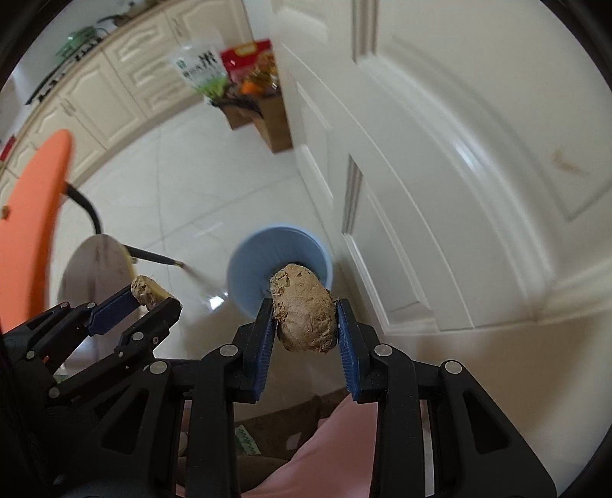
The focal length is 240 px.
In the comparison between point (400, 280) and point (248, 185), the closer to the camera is point (400, 280).
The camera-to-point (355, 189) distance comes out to 34.8 centimetres.
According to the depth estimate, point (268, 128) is 80.1 centimetres from the camera.
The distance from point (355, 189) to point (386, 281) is 16.3 centimetres.
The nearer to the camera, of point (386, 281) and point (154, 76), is point (386, 281).
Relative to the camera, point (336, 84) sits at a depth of 22.3 centimetres.
